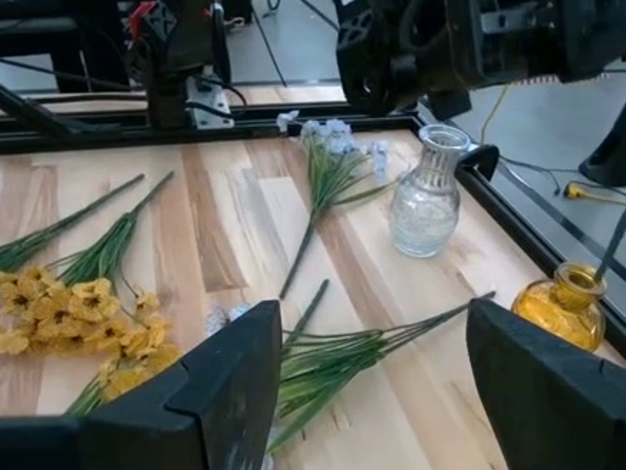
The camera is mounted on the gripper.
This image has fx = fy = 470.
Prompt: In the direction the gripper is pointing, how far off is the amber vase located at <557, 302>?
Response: 20.5 cm

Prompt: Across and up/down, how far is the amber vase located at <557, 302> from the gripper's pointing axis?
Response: Right 15.4 cm / down 10.5 cm

